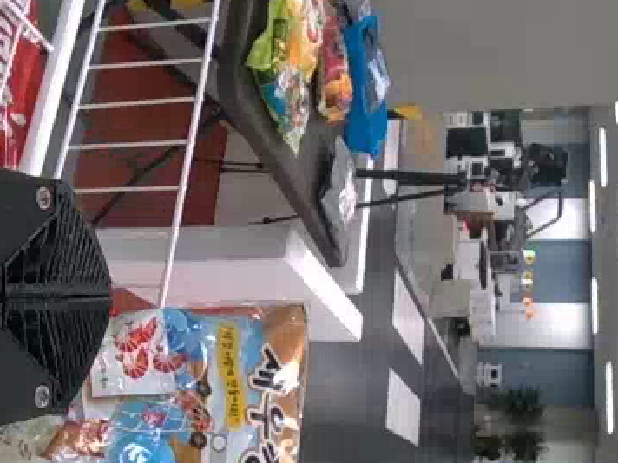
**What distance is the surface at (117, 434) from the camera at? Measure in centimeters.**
23.1

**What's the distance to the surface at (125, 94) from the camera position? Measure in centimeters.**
225.6

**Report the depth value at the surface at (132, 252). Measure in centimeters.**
187.3

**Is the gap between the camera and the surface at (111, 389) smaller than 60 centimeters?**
Yep

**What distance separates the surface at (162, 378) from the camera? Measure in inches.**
9.5

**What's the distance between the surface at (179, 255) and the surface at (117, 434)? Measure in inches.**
64.8

